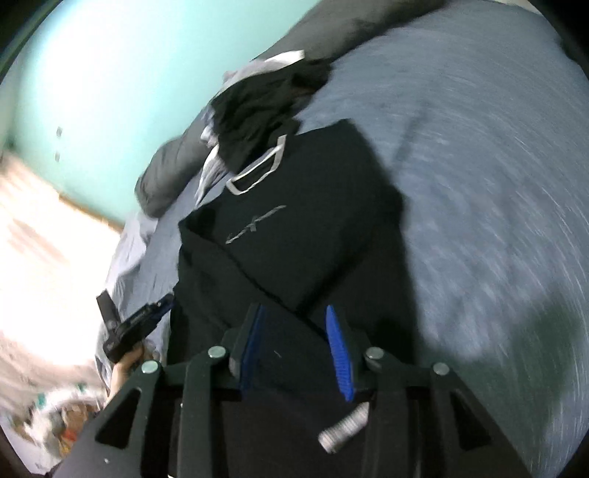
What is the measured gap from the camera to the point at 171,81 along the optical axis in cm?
79.3

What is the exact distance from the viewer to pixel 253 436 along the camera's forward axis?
16.5 cm

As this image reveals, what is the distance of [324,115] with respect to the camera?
393 mm

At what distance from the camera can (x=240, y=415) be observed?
0.621 feet

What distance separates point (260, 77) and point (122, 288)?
43.67 inches

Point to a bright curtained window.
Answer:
(41,239)

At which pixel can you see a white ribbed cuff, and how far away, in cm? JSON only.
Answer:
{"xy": [342, 430], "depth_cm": 12.1}

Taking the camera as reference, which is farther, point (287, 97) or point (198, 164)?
point (198, 164)

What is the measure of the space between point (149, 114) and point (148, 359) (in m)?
1.295

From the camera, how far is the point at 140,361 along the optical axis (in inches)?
11.55

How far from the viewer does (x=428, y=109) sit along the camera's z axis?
209 millimetres

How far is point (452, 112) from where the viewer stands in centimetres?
18.1

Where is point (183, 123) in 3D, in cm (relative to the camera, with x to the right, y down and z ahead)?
(-62.5, -72.6, 100.7)

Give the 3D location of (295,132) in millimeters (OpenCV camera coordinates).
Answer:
(2, -257, 435)

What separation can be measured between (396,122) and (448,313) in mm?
239

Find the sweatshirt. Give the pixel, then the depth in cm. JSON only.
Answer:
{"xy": [306, 224], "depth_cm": 24.3}

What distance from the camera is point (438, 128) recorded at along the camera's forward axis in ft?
0.625

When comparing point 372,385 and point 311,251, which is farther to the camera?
point 311,251

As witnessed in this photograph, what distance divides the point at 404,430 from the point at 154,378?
0.080 m

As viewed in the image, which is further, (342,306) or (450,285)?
(342,306)
